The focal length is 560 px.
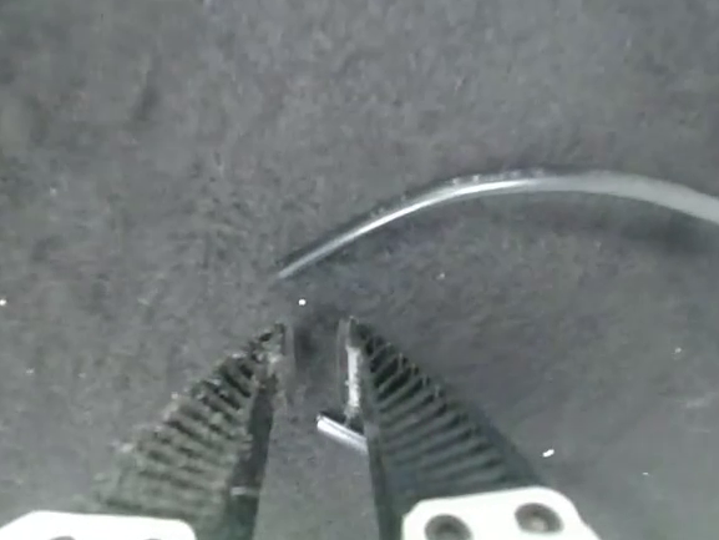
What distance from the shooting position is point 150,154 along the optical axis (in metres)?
0.112

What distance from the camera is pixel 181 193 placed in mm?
115

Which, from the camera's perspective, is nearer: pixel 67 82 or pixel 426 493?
pixel 426 493

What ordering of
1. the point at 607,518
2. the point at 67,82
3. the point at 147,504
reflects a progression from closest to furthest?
1. the point at 147,504
2. the point at 67,82
3. the point at 607,518

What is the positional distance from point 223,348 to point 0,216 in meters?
0.053

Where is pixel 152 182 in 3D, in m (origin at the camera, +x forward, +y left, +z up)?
(0.114, 0.042, 0.018)

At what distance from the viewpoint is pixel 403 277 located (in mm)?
123

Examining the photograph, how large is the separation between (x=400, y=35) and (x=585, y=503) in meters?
0.123

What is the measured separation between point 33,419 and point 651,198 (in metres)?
0.146

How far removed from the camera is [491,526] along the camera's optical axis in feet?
0.246

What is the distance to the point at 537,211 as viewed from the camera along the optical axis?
0.391ft

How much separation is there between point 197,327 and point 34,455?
5.4 cm

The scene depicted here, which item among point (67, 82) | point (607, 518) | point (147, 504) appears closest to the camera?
point (147, 504)

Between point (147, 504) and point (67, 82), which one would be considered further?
point (67, 82)

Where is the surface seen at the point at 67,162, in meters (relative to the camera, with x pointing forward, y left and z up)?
(0.112, 0.058, 0.021)

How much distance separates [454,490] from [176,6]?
9.5 centimetres

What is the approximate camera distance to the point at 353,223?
0.118m

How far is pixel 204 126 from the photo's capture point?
0.110 m

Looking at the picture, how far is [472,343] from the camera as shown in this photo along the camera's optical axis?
0.425 ft

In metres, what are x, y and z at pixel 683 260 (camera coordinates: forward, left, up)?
(0.125, -0.070, 0.002)

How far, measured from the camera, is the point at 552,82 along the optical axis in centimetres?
11.0

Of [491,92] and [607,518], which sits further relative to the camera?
[607,518]
